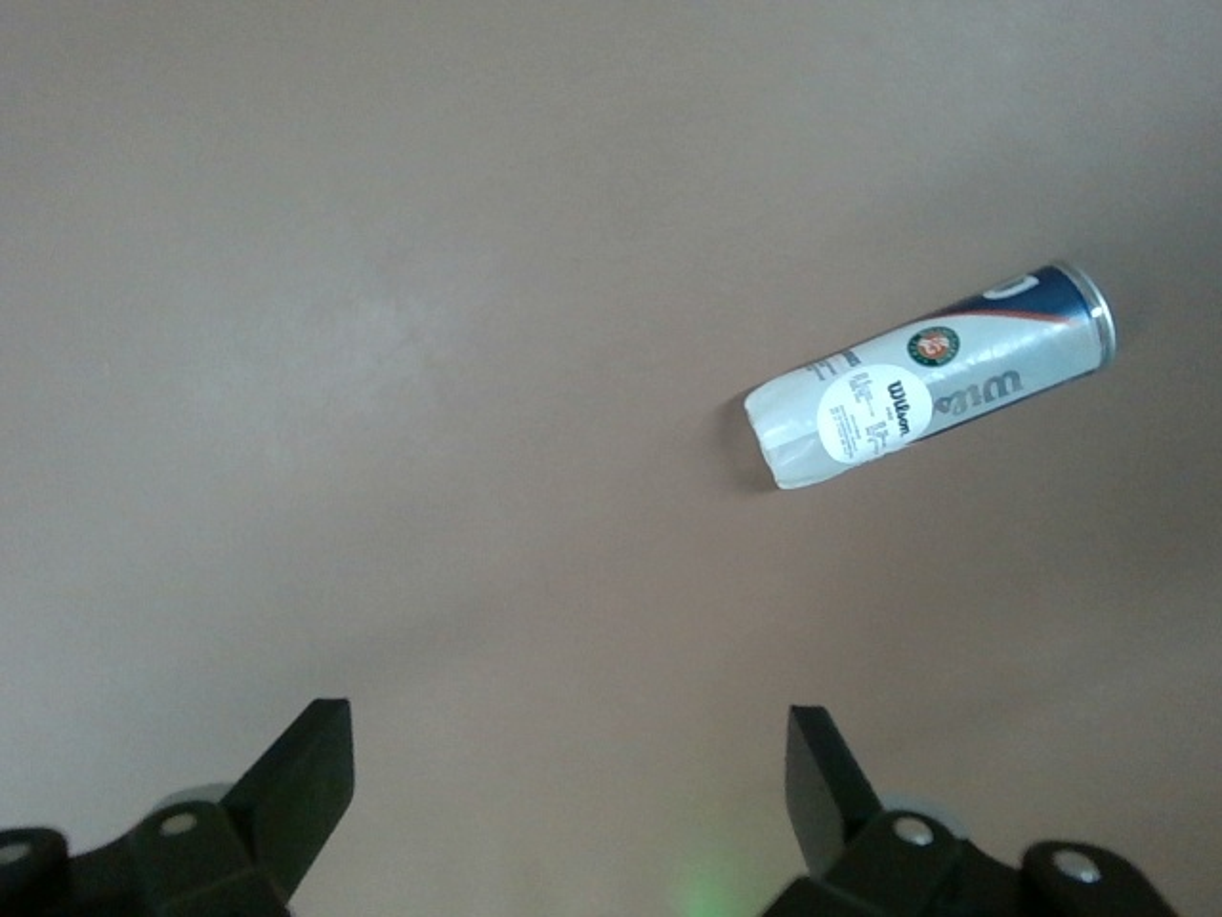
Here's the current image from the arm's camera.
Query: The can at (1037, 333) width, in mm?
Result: 69 millimeters
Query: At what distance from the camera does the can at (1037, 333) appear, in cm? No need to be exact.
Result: 43 centimeters
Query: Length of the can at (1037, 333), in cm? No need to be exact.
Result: 21 centimeters
